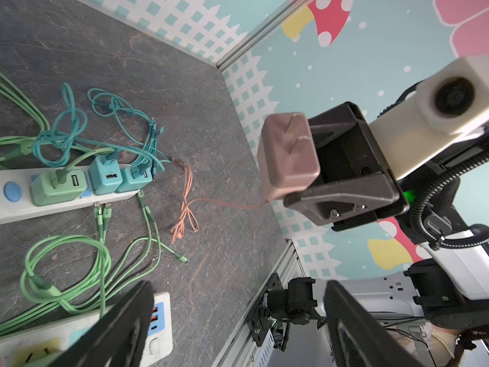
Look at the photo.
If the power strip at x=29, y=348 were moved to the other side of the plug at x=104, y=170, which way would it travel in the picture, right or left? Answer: right
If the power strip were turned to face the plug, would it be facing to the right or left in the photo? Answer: right
